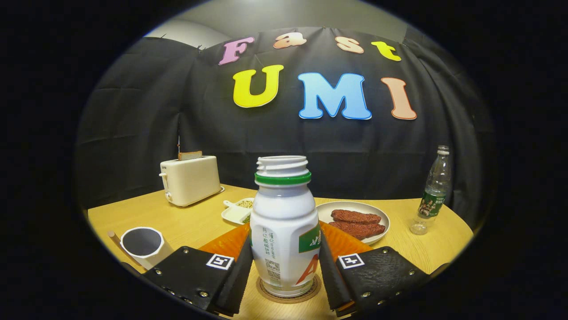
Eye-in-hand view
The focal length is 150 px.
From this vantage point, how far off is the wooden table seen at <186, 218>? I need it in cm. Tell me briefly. Along the camera's viewing axis, the wooden table seen at <186, 218> is 31.1 cm out.
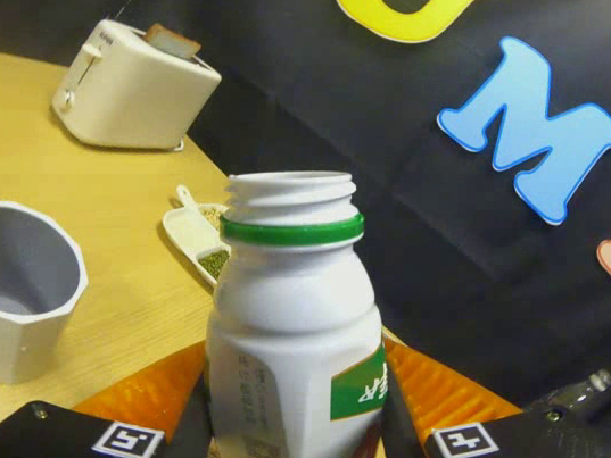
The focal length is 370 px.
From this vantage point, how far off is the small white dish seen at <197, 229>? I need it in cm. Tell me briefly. Along the camera's viewing axis, the small white dish seen at <197, 229> is 45.0 cm out.
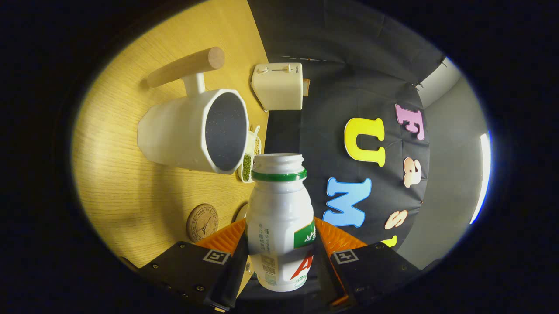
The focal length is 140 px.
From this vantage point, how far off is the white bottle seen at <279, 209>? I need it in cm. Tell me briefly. Along the camera's viewing axis, the white bottle seen at <279, 209> is 9.0 cm out.
